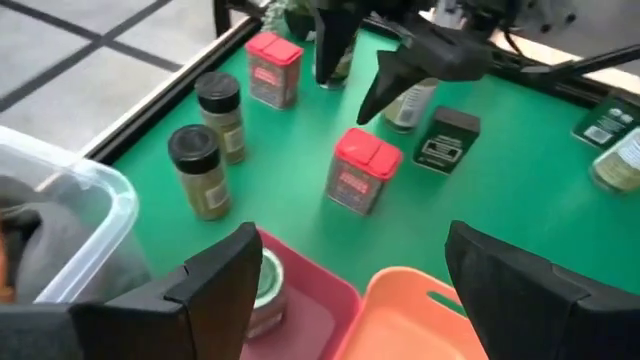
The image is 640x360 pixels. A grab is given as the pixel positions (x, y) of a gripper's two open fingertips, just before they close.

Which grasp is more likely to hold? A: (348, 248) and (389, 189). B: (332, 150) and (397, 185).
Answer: B

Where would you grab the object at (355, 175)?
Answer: [[331, 150], [396, 188]]

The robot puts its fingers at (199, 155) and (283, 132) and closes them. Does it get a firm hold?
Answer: No

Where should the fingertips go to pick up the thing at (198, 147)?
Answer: [[163, 172], [233, 155]]

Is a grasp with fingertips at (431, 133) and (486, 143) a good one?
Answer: No

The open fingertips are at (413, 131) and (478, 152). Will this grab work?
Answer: Yes

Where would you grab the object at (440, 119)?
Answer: [[420, 124], [473, 150]]

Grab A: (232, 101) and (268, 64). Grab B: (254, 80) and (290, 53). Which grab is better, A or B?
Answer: B

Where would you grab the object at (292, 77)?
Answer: [[241, 65], [306, 67]]

